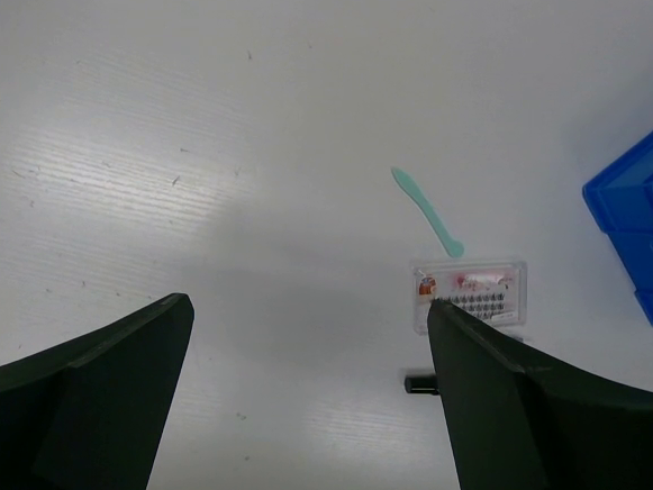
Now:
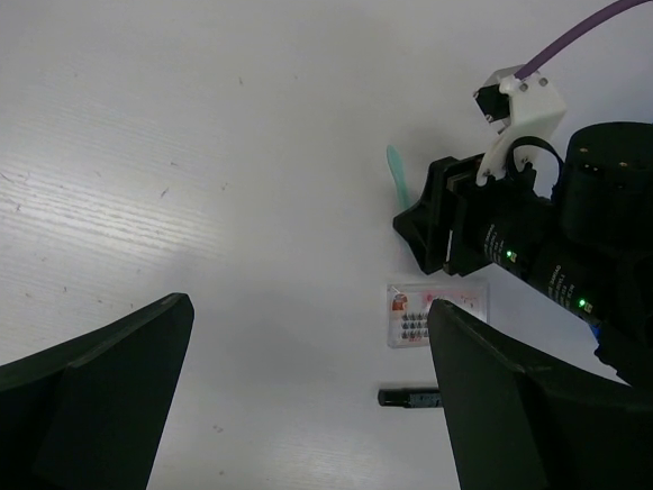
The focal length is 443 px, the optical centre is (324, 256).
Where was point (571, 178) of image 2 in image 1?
moved
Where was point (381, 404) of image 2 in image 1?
[408, 391]
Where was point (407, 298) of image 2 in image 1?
[435, 281]
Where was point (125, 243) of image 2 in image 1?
[139, 235]
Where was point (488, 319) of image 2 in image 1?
[523, 303]
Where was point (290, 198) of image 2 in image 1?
[307, 180]
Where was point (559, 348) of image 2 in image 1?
[604, 330]
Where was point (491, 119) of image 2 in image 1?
moved
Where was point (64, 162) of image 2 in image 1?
[73, 155]
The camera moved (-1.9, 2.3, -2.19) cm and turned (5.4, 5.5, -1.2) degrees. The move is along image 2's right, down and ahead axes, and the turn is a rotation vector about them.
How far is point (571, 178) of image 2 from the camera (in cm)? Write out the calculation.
Match in image 1: it moved, so can't triangulate
Depth ≈ 23.8 cm
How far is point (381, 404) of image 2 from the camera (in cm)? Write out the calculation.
Match in image 1: (408, 391)
Lens distortion: small
Without the rotation = (408, 391) rotated by (-5.4, -5.5, 1.2) degrees = (363, 437)
Disparity in y = 437 - 404 = 33 px
Pixels from centre = 437 - 256 = 181 px
Depth = (focal length * move down - pixels from centre * move ahead) / disparity = (443 * 2.3 - 181 * (-2.19)) / 33 = (1018.9 - (-396.39)) / 33 = 1415.29 / 33 = 42.9 cm
